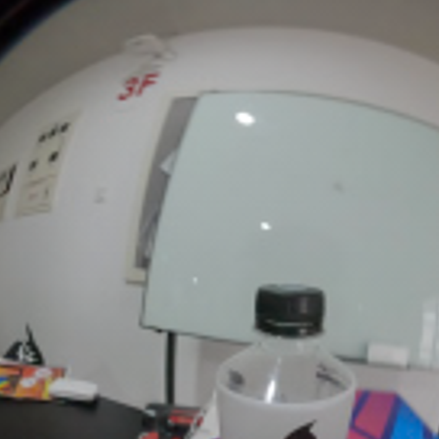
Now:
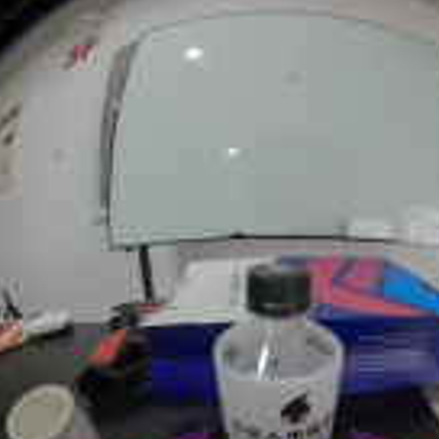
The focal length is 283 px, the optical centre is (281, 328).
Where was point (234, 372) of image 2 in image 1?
moved
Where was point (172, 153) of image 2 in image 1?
[215, 247]
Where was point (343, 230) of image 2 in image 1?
[363, 353]
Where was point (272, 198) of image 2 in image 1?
hidden
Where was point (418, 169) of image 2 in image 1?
out of view
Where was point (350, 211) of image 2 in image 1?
[372, 334]
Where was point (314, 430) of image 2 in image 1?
moved
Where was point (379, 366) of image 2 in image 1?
out of view
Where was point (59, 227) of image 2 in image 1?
[91, 273]
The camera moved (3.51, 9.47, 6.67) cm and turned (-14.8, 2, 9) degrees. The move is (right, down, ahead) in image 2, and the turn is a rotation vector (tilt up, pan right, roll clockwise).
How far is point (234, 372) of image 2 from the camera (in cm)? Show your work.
In image 1: it moved, so can't triangulate
Estimated depth ≈ 12.8 cm
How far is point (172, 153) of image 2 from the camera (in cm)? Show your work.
In image 1: (215, 247)
Lens distortion: too large to triangulate
Estimated depth ≈ 63.8 cm
